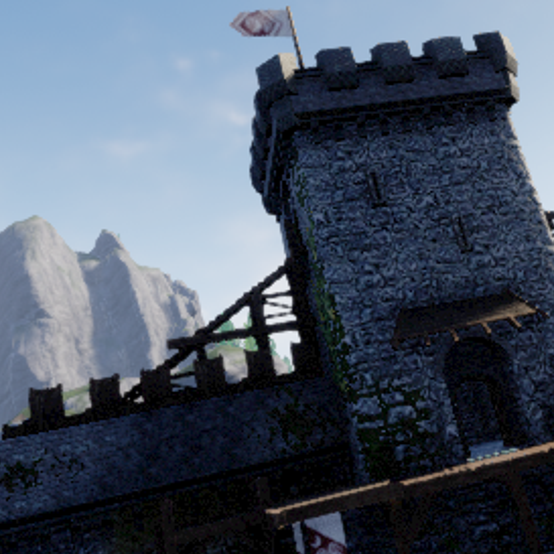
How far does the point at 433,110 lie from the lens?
1076 inches

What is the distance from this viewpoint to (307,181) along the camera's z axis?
26.3m

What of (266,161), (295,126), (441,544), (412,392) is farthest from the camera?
(266,161)

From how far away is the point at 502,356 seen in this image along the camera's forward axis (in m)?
25.3

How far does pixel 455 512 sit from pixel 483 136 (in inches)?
589

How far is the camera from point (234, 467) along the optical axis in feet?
81.7

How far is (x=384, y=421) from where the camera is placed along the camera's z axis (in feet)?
78.6

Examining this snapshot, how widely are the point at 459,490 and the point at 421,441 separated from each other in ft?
6.56

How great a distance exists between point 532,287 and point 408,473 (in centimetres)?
877

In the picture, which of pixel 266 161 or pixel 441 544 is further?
pixel 266 161

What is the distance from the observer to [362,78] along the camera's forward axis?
27.0 metres

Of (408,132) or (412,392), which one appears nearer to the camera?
(412,392)

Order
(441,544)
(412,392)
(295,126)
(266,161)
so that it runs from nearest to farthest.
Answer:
(441,544)
(412,392)
(295,126)
(266,161)

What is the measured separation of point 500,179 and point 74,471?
65.1 feet

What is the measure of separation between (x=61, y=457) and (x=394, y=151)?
17080 millimetres

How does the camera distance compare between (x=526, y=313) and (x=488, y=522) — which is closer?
(x=488, y=522)

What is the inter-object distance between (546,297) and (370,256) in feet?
23.9

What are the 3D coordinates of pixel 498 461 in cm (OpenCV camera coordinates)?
(709, 572, 2102)

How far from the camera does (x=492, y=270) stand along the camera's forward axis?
1011 inches

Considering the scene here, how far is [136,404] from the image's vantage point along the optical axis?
25.9 metres

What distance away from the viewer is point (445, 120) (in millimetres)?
27318

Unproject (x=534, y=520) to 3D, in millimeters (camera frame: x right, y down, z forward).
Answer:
(8914, 8177, 22866)

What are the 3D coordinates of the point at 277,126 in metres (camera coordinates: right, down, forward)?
(0.08, -6.51, 27.22)
